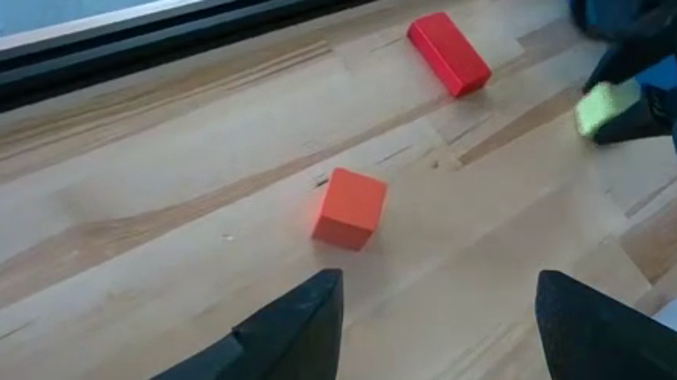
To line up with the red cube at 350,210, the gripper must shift left.
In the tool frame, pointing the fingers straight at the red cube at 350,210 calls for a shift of 4 centimeters to the left and 3 centimeters down.
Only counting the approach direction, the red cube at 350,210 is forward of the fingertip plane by 14 centimeters.
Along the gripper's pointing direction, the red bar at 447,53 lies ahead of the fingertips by 27 centimeters.
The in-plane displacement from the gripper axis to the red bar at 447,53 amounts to 2 centimeters to the right and 4 centimeters up.
